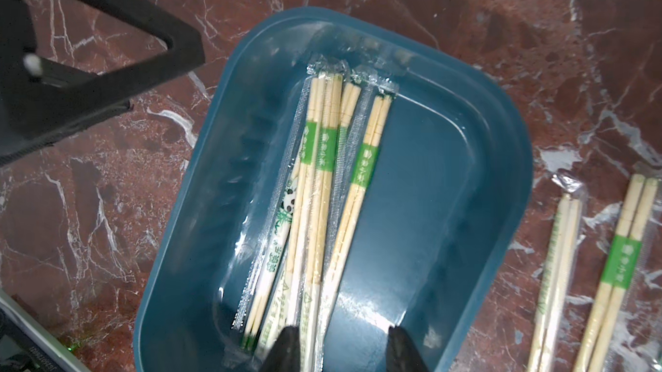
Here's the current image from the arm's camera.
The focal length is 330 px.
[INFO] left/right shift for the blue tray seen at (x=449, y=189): right 6.8 cm
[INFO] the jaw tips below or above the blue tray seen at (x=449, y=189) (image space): below
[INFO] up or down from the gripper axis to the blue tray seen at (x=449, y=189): down
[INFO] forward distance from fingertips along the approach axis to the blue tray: 11.7 cm
